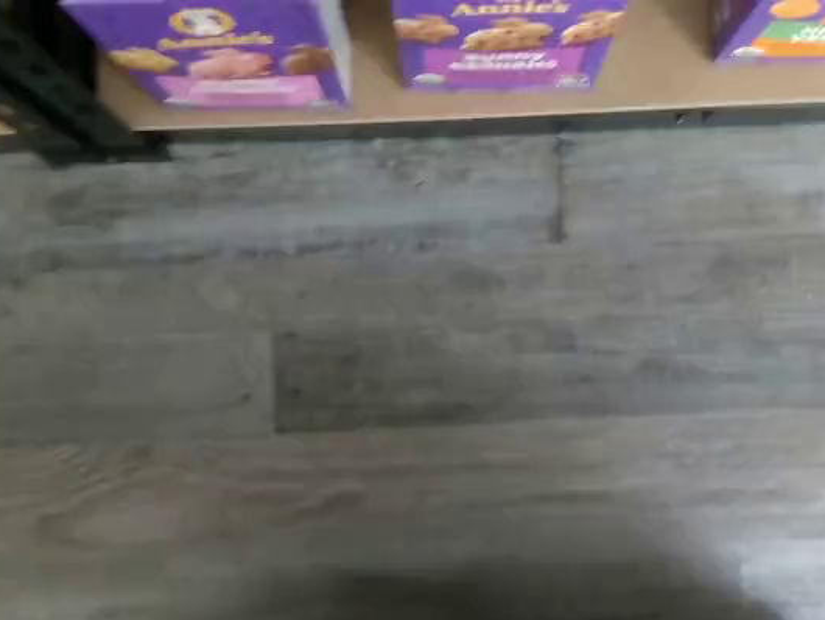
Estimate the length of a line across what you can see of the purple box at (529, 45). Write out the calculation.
True span ≈ 13.6 cm
Edges: (399, 45), (609, 45)
Apparent span = 609 - 399 = 210 px
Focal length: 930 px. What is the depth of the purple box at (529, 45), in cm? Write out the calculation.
Distance from the camera = focal length × true span / apparent span = 930 × 13.6 / 210 = 60.2 cm
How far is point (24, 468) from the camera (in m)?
0.774
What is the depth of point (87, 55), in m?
0.688
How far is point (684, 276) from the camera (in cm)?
75.4
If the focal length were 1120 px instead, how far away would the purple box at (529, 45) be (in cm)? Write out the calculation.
Distance from the camera = focal length × true span / apparent span = 1120 × 13.6 / 210 = 72.5 cm
